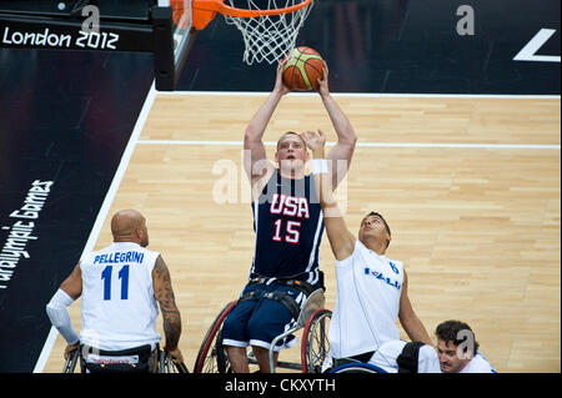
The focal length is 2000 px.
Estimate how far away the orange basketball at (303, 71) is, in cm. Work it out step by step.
Opposite edges: (303, 46), (303, 91)
Physical span ≈ 31.5 cm
Span in pixels = 91 − 46 = 45 px
Distance from the camera = focal length × physical span ÷ span in pixels = 2000 × 31.5 ÷ 45 = 1400.0 cm
